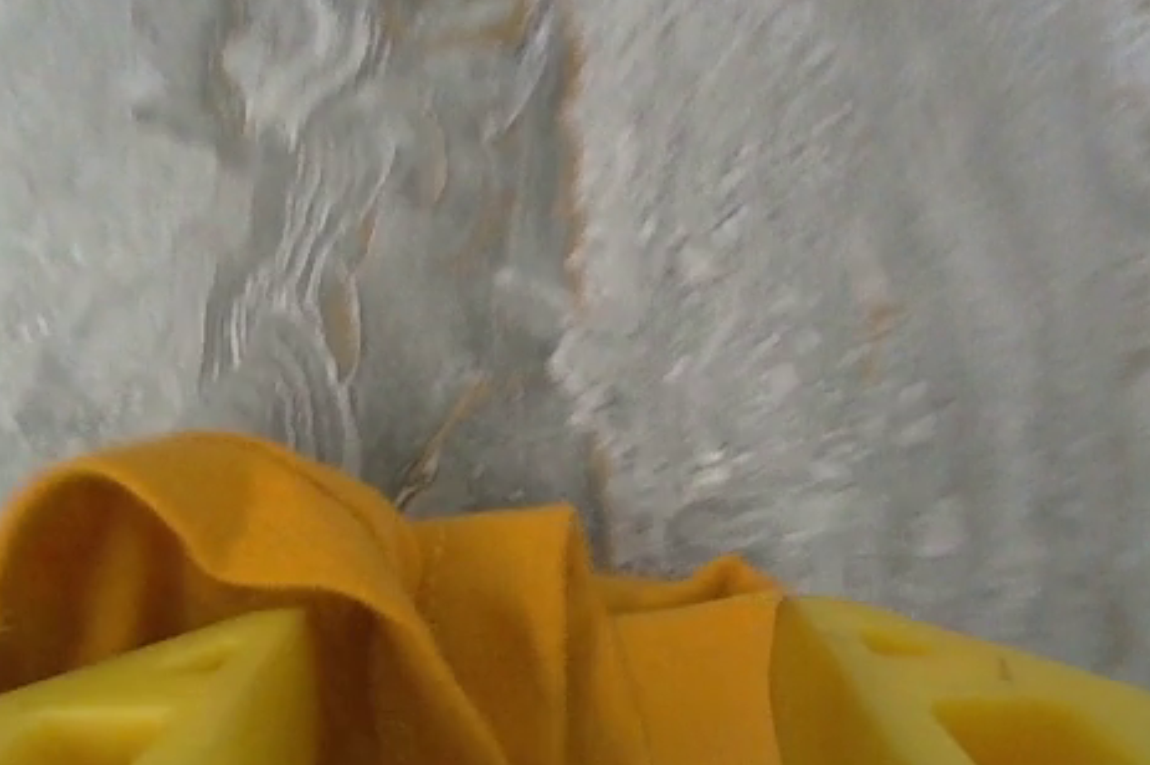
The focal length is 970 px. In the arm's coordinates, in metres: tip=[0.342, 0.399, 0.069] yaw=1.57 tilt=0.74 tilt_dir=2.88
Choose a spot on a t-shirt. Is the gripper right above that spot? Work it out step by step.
T-shirt: pixel (214, 545)
Going straight down, the gripper lands at: (517, 639)
Error right in the picture ≈ -0.032 m
Error up in the picture ≈ 0.010 m
Picture right, in the arm's axes = (cos(yaw), sin(yaw)) = (cos(1.57), sin(1.57)) = (0.001, 1.000)
Picture up, in the arm's axes = (-sin(yaw), cos(yaw)) = (-1.000, 0.001)
Move = error right * picture right + error up * picture up = -0.032 * (0.001, 1.000) + 0.010 * (-1.000, 0.001) = (-0.010, -0.032) m
New position = tip + move = (0.342, 0.399) + (-0.010, -0.032) = (0.332, 0.367) m
Distance to move = sqrt((-0.010)^2 + (-0.032)^2) = 0.034 m
Lined up (within 0.02 m)? 0.034 >= 0.02, so no
